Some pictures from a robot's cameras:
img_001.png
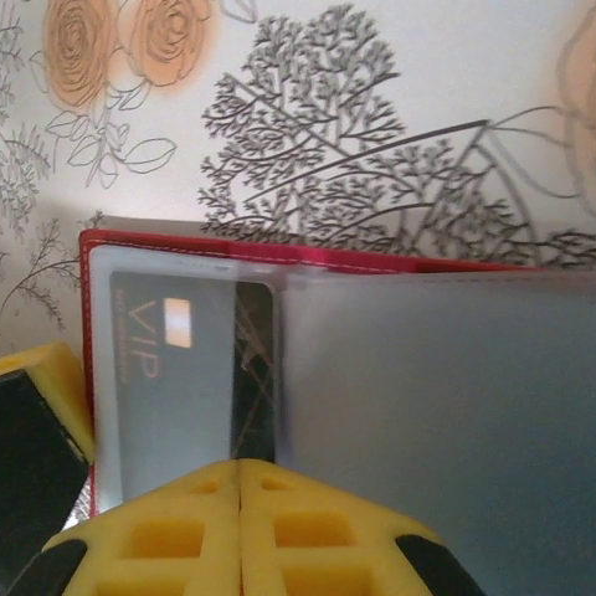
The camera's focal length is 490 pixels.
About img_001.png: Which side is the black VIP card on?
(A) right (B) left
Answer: (B)
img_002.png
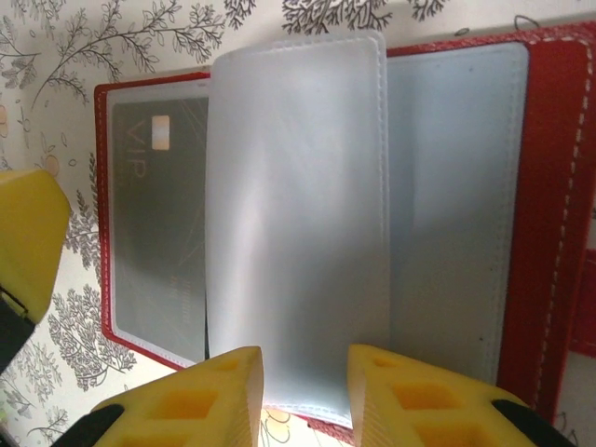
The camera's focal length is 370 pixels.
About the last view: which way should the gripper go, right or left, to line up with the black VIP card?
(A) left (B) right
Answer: (A)
